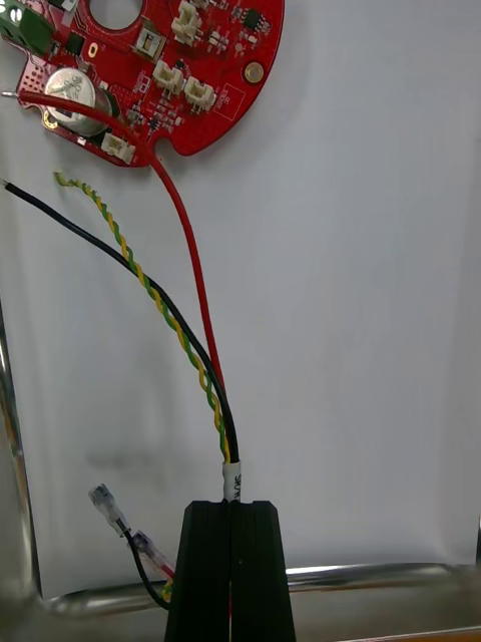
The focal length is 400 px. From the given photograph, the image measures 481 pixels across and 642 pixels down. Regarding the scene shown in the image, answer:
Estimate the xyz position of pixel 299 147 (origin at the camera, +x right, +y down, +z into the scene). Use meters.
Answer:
(0.025, -0.064, 0.145)

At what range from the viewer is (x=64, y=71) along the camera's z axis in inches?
4.41

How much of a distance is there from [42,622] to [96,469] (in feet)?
0.245

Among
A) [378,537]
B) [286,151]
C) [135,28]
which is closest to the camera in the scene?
[135,28]

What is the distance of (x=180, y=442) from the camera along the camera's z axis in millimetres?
172

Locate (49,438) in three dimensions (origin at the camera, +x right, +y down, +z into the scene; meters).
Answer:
(-0.077, 0.050, 0.167)

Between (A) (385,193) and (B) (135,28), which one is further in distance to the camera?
(A) (385,193)

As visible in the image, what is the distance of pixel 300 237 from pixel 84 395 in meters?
0.108

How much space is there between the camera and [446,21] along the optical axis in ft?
0.454

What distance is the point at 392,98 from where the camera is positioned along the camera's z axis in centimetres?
14.4

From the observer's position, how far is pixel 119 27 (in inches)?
4.98

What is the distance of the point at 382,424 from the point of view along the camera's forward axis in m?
0.178

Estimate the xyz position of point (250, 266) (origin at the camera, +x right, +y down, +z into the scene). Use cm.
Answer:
(0.7, -2.1, 15.5)

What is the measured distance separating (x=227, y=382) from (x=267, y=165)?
87 millimetres

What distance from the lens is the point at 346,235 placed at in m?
0.155

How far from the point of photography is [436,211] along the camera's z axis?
0.156 meters

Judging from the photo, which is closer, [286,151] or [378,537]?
[286,151]

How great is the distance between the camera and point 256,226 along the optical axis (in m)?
0.151

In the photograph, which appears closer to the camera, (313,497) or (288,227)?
(288,227)

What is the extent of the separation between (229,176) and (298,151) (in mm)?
27

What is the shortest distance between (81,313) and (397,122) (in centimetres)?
14.0

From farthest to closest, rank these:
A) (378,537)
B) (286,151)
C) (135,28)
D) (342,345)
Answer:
1. (378,537)
2. (342,345)
3. (286,151)
4. (135,28)

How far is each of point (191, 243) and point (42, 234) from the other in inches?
2.17
